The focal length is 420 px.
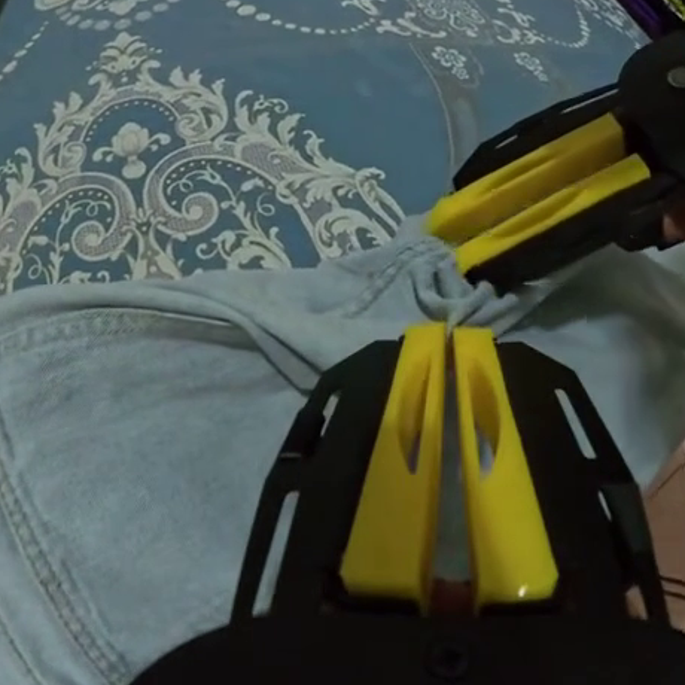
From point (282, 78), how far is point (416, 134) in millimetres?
156

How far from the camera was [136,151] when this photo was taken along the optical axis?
1.163 feet

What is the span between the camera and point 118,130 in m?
0.359

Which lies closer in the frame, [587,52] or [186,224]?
[186,224]

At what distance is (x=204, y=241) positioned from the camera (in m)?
0.336

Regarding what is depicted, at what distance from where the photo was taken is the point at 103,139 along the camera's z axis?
1.164ft

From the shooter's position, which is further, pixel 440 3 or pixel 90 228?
pixel 440 3

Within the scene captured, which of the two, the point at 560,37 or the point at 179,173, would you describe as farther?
the point at 560,37

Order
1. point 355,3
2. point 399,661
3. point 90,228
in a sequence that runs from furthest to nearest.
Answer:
point 355,3, point 90,228, point 399,661

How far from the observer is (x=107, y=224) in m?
0.332

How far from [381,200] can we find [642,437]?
30.6 centimetres

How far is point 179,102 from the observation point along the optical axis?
375 mm

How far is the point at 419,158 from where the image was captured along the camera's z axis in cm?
38.6

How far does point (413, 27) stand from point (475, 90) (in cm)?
13.2

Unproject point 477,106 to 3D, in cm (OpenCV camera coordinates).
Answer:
(14.1, -27.4, 42.0)

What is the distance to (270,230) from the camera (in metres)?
0.345

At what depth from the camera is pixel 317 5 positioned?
1.451 ft

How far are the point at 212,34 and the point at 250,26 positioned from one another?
0.047 meters

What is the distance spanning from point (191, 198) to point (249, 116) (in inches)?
4.12

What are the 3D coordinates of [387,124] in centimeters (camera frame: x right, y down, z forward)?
(3.7, -22.2, 39.4)

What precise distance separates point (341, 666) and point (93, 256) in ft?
1.189

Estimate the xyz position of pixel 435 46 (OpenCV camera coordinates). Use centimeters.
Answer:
(9.6, -37.4, 44.5)

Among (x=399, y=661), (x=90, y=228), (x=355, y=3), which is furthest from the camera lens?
(x=355, y=3)
